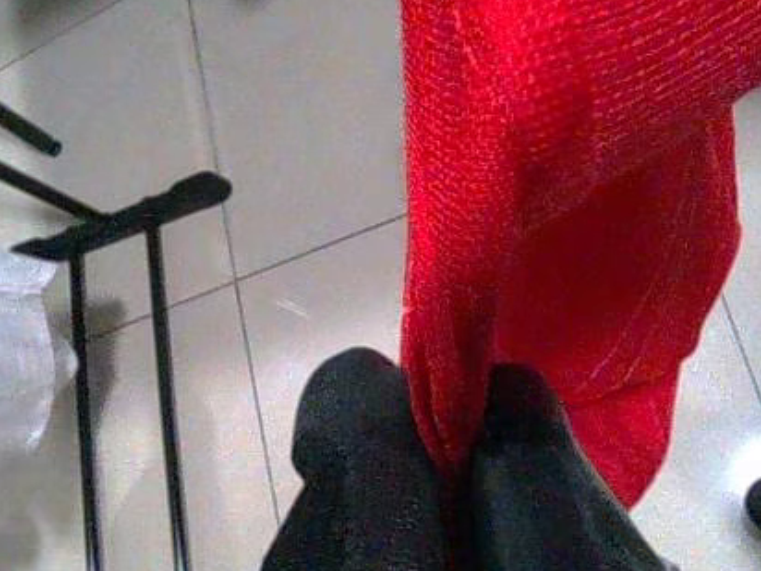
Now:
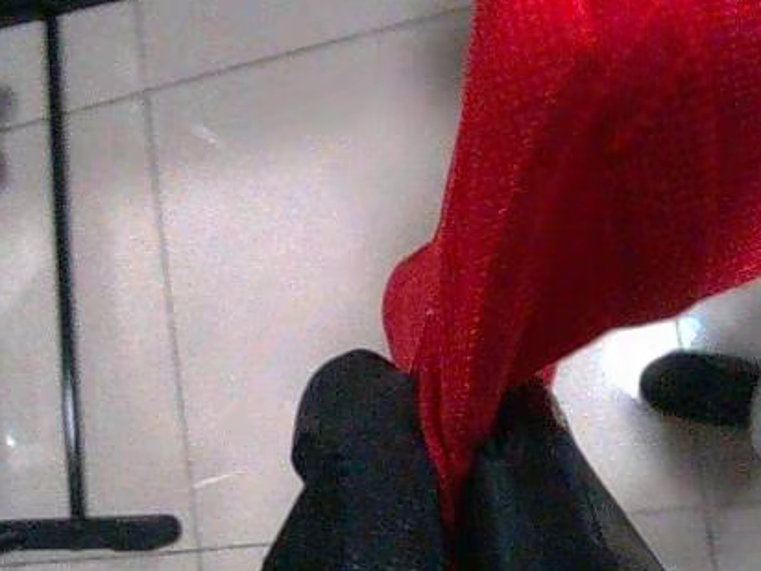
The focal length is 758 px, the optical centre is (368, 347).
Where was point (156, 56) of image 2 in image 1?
[243, 249]
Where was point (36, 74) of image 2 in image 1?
[141, 277]
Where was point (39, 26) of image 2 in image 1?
[143, 236]
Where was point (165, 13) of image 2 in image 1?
[250, 210]
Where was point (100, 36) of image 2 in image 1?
[195, 237]
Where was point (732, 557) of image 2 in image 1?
out of view
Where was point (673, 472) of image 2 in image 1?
out of view
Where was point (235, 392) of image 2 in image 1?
hidden
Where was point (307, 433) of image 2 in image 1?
on the gripper
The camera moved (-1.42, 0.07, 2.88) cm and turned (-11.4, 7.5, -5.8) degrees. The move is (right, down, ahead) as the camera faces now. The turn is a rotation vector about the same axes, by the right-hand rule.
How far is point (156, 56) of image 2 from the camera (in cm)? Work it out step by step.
In image 1: (243, 249)
Lens distortion: small
With the camera's turn undone = (243, 249) rotated by (11.4, -7.5, 5.8) degrees = (149, 65)
Parallax in y = 65 - 56 = 9 px, too small to triangulate
Depth by eye ≈ 82.1 cm
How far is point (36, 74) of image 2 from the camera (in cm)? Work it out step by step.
In image 1: (141, 277)
Lens distortion: small
With the camera's turn undone = (141, 277) rotated by (11.4, -7.5, 5.8) degrees = (32, 82)
Parallax in y = 82 - 74 = 8 px, too small to triangulate
Depth by eye ≈ 85.9 cm
